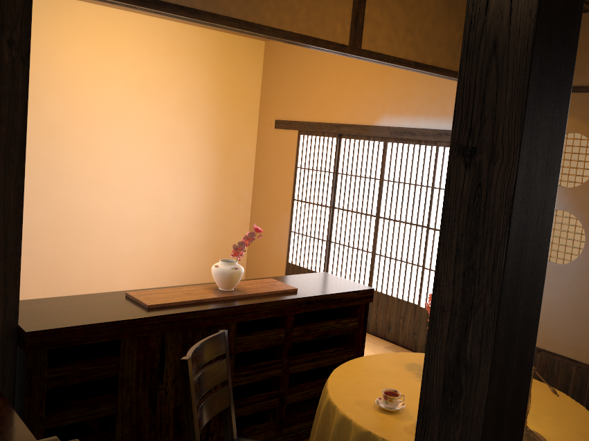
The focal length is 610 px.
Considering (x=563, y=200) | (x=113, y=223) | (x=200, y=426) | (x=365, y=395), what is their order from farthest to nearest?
(x=113, y=223)
(x=563, y=200)
(x=365, y=395)
(x=200, y=426)

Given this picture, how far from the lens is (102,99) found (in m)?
6.39

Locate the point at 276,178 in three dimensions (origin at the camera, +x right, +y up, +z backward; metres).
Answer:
(-0.22, 0.51, -7.42)

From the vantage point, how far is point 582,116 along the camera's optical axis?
4560mm

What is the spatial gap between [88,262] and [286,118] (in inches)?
109

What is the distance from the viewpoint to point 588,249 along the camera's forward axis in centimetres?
455

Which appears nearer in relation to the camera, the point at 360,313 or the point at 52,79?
the point at 360,313

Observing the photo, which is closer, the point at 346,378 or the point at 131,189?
the point at 346,378

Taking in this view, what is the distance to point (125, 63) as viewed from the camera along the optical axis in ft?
21.3

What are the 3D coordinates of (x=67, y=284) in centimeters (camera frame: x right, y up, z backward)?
(-238, -67, -648)

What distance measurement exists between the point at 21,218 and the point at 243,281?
4.92 ft

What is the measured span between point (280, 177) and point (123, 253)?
2009mm

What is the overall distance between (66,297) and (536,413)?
242cm

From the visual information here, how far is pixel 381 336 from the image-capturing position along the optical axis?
6.22m

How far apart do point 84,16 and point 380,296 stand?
161 inches

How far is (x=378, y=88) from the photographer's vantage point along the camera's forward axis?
612 cm

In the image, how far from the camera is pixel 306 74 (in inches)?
274

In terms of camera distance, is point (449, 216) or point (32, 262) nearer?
point (449, 216)

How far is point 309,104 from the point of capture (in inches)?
273

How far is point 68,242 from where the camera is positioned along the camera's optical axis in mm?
6410

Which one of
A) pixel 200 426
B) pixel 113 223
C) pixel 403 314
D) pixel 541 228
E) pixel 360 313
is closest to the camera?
pixel 541 228

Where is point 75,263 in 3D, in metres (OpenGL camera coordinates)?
(-2.31, -0.45, -6.49)

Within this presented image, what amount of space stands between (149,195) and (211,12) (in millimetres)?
4097
